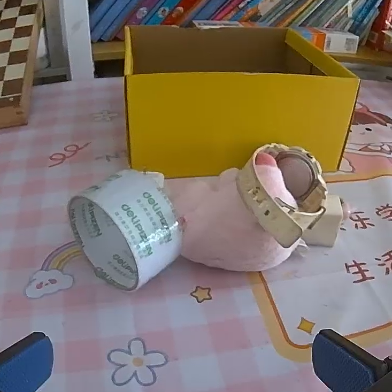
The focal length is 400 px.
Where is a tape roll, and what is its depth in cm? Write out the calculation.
Pixel: (129, 233)
Endpoints: (105, 180), (155, 276)
Size in the image = sqrt((155 - 105)**2 + (276 - 180)**2) = 108 px
True size ~ 7.6 cm
Depth = focal length * true size / size in the image = 400 * 7.6 / 108 = 28.1 cm
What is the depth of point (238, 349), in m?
0.28
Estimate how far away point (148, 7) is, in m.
0.65
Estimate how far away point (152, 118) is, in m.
0.37
